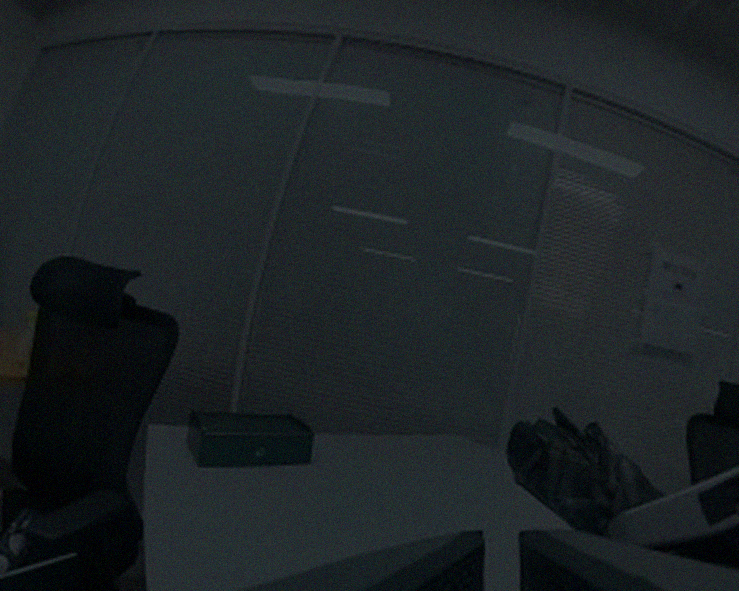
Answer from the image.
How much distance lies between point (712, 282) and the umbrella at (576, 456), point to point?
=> 1.78 m.
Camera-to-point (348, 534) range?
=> 0.52 m.
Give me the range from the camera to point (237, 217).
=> 1.63 m.
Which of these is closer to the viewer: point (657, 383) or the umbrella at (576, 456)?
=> The umbrella at (576, 456).
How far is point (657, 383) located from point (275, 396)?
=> 1.60 m.
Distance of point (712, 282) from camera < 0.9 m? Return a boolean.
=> False
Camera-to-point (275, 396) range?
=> 1.51 m.
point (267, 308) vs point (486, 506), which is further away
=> Point (267, 308).
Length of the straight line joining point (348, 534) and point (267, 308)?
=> 1.14 m.
